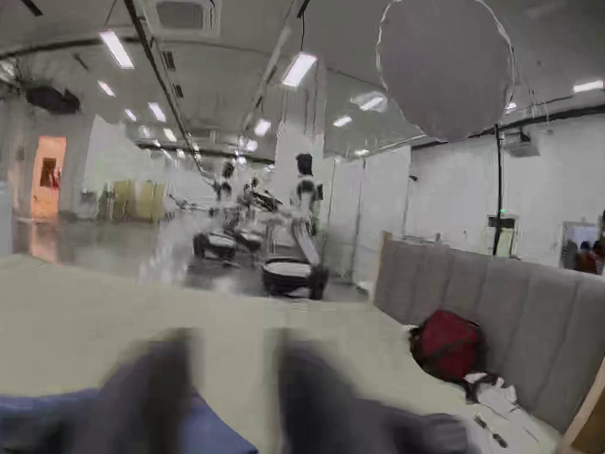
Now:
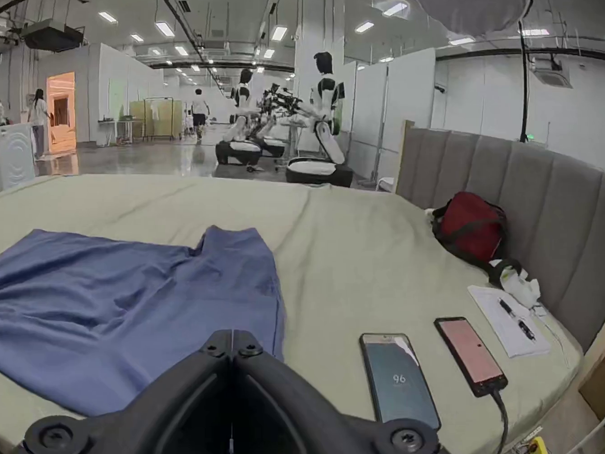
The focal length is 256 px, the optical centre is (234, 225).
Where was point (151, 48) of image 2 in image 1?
[141, 127]
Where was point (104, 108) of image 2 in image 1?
[89, 181]
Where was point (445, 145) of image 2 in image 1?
[423, 259]
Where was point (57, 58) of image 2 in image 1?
[52, 120]
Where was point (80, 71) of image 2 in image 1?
[72, 138]
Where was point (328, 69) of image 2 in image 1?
[308, 171]
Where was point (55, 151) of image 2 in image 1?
[36, 213]
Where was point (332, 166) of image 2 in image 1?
[308, 267]
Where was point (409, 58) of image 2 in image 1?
[386, 160]
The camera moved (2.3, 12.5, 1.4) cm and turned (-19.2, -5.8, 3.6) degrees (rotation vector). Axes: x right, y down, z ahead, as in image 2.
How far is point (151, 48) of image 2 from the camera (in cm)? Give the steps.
Match in image 1: (141, 127)
Lens distortion: too large to triangulate
Depth ≈ 652.6 cm
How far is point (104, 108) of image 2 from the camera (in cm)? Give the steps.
Match in image 1: (89, 181)
Lens distortion: too large to triangulate
Depth ≈ 613.0 cm
